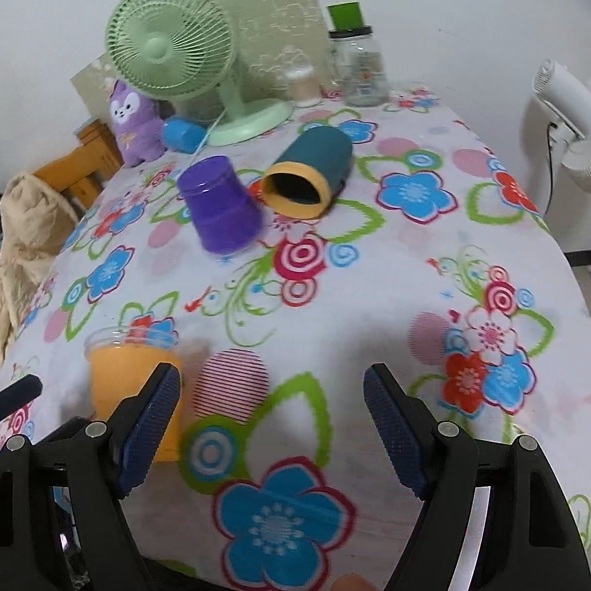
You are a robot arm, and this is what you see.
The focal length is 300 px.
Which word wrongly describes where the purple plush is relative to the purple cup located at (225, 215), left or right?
right
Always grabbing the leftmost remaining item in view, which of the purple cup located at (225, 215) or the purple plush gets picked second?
the purple cup
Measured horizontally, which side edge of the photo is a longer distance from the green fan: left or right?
right
